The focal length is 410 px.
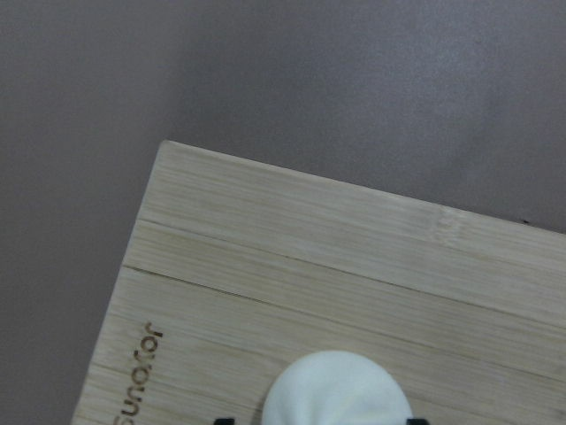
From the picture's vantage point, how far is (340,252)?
0.624ft

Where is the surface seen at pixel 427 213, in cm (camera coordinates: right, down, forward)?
(6.8, 0.1, 19.3)

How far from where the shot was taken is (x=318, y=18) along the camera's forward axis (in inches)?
9.01

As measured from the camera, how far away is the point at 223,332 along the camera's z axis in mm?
185

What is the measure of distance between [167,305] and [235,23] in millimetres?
156

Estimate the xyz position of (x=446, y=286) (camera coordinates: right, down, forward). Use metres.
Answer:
(0.074, 0.034, 0.187)

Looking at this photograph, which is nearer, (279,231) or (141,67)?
(279,231)

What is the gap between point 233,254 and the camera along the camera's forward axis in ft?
0.626

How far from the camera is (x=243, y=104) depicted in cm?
22.1

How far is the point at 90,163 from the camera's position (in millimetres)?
217

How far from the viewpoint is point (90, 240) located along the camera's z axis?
210mm

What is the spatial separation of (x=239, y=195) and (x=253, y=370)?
8.0 cm

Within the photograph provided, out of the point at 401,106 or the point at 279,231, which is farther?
the point at 401,106

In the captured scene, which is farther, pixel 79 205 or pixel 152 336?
pixel 79 205

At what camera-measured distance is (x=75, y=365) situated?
19.9 cm

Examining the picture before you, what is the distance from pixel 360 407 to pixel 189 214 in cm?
11.1

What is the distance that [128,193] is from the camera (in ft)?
0.700

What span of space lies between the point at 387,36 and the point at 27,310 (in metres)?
0.237

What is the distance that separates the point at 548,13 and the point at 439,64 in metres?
0.070

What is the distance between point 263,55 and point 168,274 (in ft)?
0.419

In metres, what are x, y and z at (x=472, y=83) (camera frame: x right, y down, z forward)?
(0.102, -0.069, 0.220)
